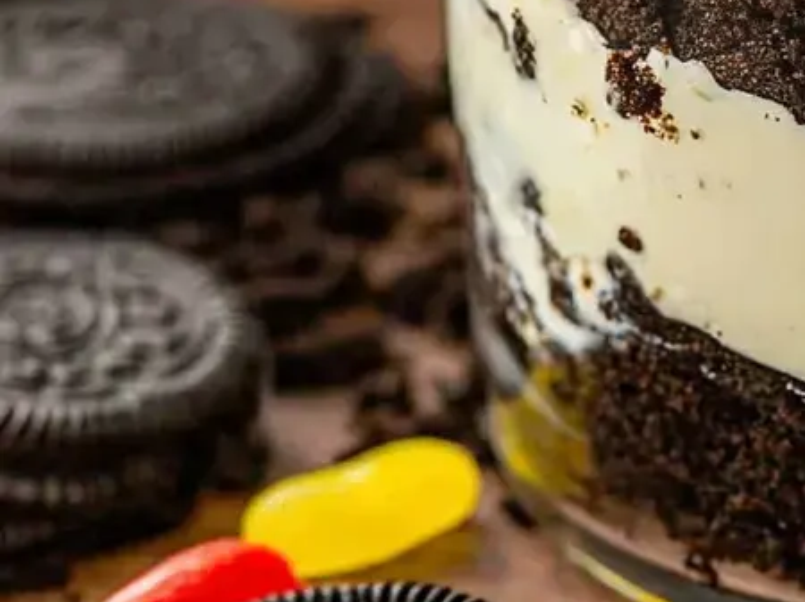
The yellow gummy candy located at x=367, y=508 sits 0.48 metres from the camera.
Pixel x=156, y=152 sits 0.53 metres from the camera.
Pixel x=272, y=111 sits 0.54 metres from the camera.
